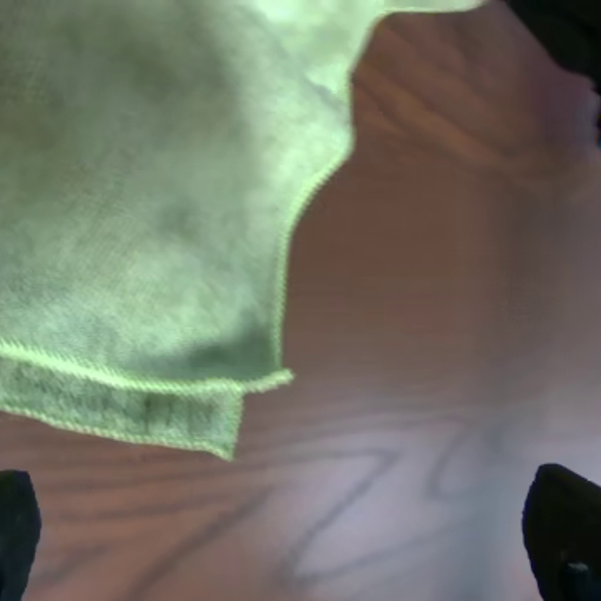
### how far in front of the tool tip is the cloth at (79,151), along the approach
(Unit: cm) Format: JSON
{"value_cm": 8.3}

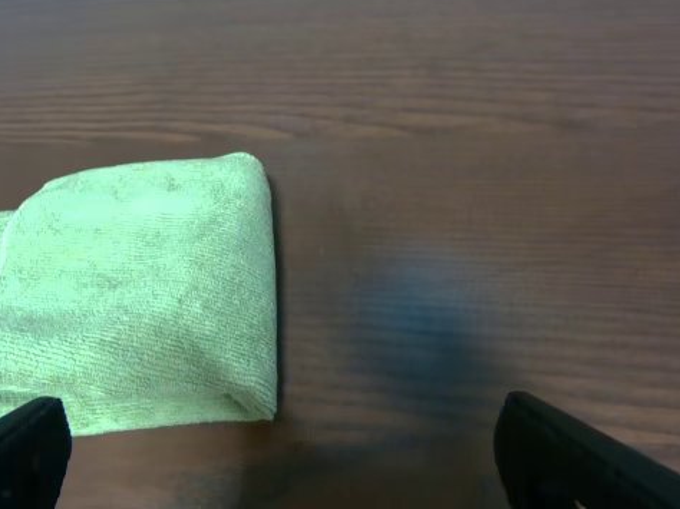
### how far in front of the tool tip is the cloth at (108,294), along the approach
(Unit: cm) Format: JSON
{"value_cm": 9.8}

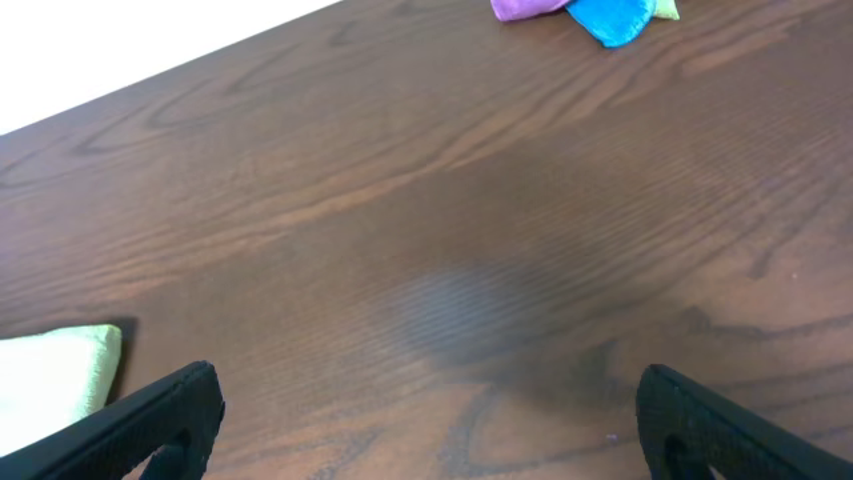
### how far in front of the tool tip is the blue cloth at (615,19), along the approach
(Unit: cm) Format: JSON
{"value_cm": 39.7}

